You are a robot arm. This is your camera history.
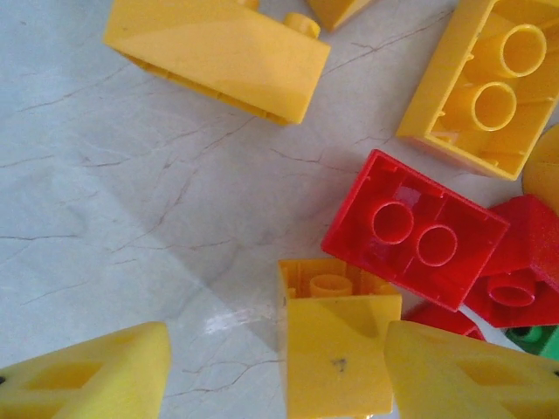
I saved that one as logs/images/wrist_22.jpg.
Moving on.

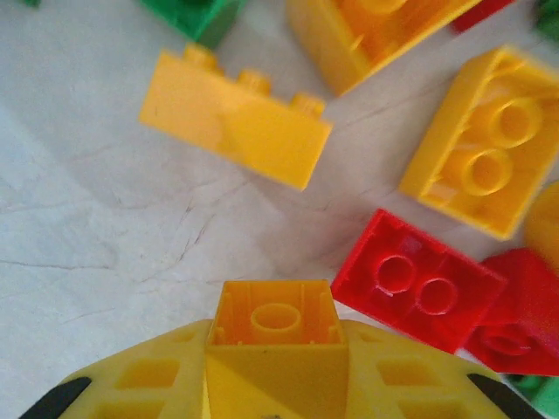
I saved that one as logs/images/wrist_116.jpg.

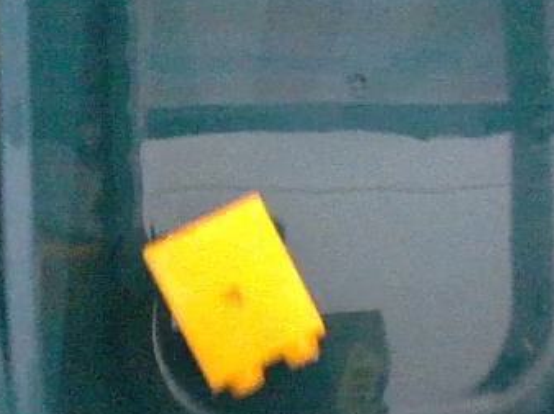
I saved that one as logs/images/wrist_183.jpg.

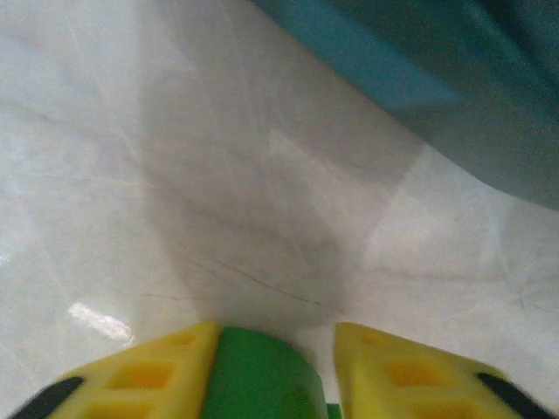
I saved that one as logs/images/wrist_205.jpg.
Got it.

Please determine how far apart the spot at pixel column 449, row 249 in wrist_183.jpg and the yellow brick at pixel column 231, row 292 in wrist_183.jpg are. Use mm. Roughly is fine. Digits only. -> 74
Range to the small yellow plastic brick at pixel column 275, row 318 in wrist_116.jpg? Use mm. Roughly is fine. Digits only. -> 95
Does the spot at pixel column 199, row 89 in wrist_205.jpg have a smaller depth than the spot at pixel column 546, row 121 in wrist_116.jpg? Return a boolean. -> true
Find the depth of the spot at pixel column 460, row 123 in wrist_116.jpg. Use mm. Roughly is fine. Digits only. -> 98
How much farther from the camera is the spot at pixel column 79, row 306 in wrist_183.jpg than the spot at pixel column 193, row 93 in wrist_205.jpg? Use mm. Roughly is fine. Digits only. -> 70
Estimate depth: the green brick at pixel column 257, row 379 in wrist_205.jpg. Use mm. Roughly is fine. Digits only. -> 79
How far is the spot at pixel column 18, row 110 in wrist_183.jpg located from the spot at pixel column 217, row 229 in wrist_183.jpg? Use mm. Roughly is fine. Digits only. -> 53
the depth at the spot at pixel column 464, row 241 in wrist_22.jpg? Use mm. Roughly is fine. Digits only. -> 107
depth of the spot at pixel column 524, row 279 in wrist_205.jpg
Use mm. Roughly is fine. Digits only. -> 110
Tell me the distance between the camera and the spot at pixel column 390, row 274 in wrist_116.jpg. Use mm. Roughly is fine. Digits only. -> 117
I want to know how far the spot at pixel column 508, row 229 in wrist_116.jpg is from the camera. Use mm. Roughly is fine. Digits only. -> 104
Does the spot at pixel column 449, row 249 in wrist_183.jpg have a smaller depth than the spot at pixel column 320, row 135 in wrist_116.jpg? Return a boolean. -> false
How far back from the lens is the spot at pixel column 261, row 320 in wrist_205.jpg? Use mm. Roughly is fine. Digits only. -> 96
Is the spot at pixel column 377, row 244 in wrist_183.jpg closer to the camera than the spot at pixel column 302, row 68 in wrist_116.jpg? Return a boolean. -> false
